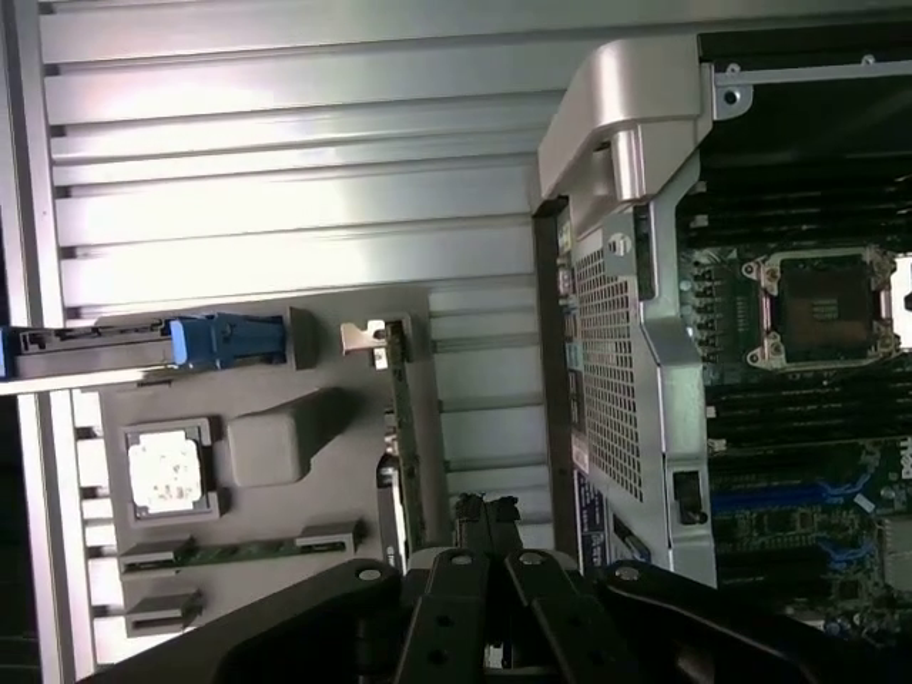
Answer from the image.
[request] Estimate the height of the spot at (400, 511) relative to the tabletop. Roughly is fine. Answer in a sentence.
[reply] Its height is 8 cm.
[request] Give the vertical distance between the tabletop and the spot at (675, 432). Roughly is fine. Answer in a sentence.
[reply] Its height is 16 cm.
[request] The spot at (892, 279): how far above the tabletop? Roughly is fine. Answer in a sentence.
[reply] It's 2 cm up.
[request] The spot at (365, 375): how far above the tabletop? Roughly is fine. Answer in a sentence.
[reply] Its height is 0 cm.
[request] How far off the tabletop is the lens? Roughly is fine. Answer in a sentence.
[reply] It's 37 cm up.
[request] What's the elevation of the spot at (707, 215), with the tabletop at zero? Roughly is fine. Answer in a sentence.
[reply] Its height is 3 cm.
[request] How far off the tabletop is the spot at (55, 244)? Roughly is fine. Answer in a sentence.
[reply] It's 0 cm up.
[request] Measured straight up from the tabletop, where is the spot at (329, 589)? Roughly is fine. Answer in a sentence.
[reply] Its height is 27 cm.
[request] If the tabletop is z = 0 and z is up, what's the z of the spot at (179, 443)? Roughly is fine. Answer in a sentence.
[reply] Its height is 2 cm.
